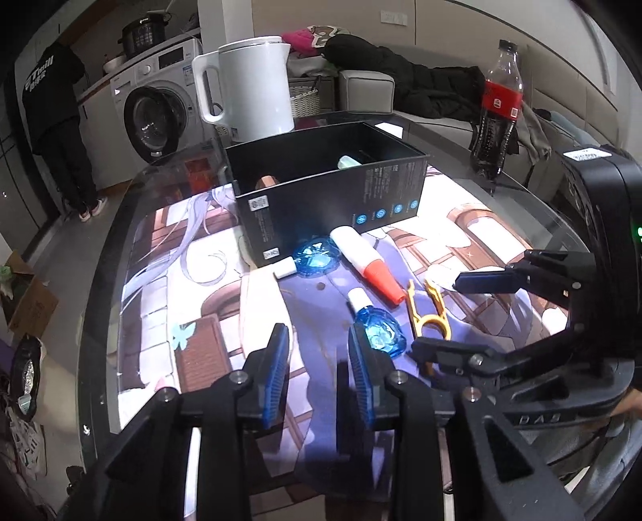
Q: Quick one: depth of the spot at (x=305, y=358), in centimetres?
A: 15.7 centimeters
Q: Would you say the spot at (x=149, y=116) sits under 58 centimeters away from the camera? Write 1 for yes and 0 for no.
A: 0
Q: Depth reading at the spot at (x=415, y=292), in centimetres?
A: 18.7 centimeters
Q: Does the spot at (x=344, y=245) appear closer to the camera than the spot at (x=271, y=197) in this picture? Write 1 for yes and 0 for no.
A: 0
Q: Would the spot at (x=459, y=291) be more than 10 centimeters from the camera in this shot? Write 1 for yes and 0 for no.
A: 1
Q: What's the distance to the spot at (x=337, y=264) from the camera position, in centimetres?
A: 21.0 centimeters
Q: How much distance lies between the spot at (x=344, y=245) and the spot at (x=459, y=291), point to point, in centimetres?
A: 10.5 centimeters
